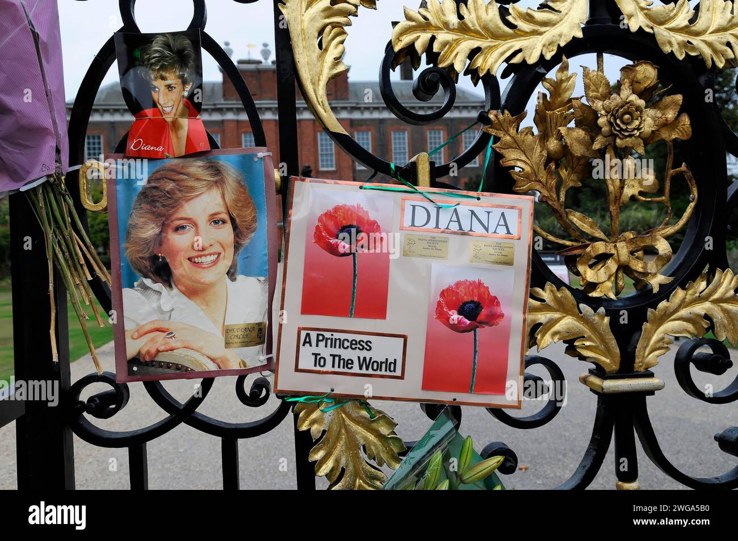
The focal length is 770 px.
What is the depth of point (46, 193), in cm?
95.8
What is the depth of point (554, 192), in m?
1.015
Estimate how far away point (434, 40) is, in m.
0.991
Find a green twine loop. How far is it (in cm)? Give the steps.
Pixel: (425, 192)
Edge pixels: (359, 188), (490, 155)
Apparent span = √((490 - 359)² + (188 - 155)²) = 135 px
Actual span ≈ 17.3 cm
Distance from the camera = focal length · actual span / apparent span = 770 · 17.3 / 135 = 98.7 cm
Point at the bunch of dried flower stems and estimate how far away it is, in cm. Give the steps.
Pixel: (67, 255)
Edge pixels: (51, 176), (98, 373)
Apparent span = √((98 - 51)² + (373 - 176)²) = 203 px
Actual span ≈ 25.2 cm
Distance from the camera = focal length · actual span / apparent span = 770 · 25.2 / 203 = 95.6 cm
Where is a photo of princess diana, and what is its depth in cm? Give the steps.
Pixel: (195, 264)
Edge pixels: (191, 370), (199, 158)
Apparent span = √((199 - 191)² + (370 - 158)²) = 212 px
Actual span ≈ 27.1 cm
Distance from the camera = focal length · actual span / apparent span = 770 · 27.1 / 212 = 98.4 cm
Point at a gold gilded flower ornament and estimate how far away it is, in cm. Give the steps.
Pixel: (603, 162)
Edge pixels: (565, 59), (638, 288)
Apparent span = √((638 - 565)² + (288 - 59)²) = 240 px
Actual span ≈ 31.7 cm
Distance from the camera = focal length · actual span / apparent span = 770 · 31.7 / 240 = 101.7 cm
